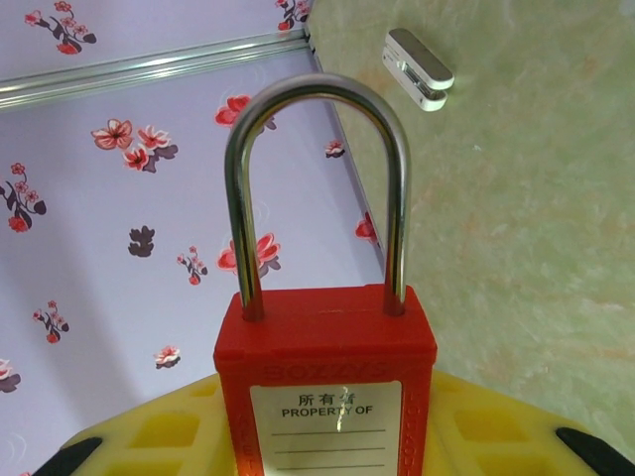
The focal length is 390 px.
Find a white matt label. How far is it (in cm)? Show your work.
Position in the image: (333, 430)
Edge pixels: (257, 428), (399, 428)
Span in pixels = 399 - 257 = 142 px
Physical span ≈ 2.7 cm
Depth = focal length * physical span / span in pixels = 390 * 2.7 / 142 = 7.4 cm
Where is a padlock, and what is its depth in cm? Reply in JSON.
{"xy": [324, 369], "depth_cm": 6.9}
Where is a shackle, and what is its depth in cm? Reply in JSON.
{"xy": [338, 88], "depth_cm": 6.6}
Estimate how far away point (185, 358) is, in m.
0.69
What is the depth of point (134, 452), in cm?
6.0
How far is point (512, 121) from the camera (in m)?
0.34
